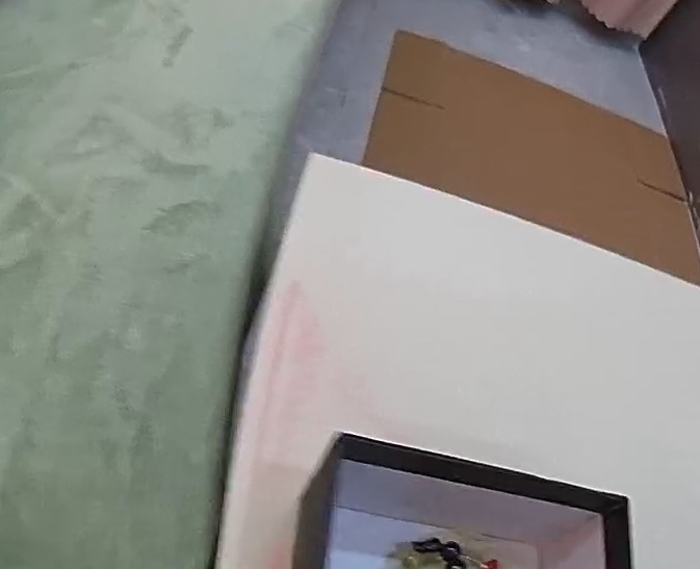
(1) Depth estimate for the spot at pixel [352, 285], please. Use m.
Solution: 0.289 m.
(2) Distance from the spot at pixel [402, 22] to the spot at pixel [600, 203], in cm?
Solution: 59.4 cm.
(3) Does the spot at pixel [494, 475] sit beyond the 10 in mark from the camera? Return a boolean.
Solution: False
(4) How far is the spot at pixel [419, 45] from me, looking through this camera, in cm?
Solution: 129.1 cm.
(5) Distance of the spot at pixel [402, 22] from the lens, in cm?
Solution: 133.0 cm.
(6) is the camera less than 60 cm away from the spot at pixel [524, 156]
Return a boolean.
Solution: False
